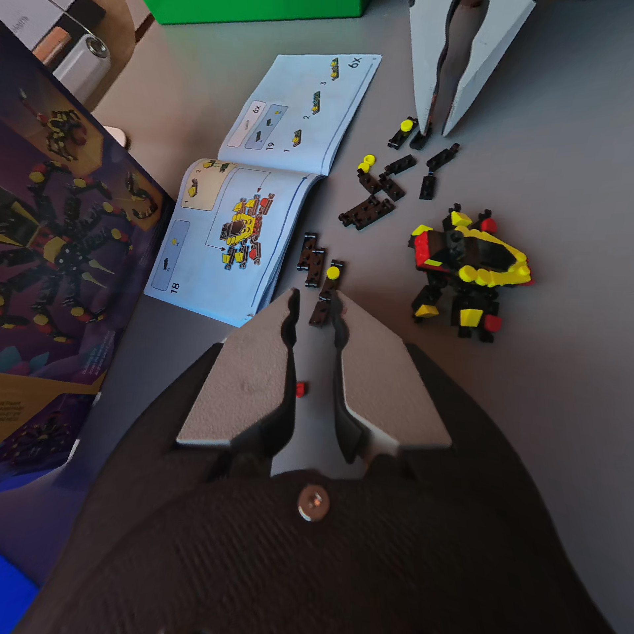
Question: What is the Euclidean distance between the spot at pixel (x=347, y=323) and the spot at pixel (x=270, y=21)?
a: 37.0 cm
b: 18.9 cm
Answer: a

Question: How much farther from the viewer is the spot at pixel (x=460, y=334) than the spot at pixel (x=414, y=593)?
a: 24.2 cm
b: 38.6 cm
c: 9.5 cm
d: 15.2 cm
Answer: c

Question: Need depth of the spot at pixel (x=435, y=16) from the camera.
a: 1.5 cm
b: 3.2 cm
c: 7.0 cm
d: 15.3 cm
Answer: d

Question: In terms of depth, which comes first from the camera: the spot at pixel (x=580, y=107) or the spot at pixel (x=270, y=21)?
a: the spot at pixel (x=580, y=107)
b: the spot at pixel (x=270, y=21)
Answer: a

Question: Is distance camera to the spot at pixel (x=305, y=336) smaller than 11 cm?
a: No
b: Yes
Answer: a

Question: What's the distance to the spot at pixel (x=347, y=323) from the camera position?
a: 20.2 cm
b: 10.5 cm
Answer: b

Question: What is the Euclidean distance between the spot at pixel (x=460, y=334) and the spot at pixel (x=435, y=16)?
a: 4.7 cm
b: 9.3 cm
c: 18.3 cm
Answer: c

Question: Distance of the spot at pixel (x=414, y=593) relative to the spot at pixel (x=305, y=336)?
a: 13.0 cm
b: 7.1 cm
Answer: a

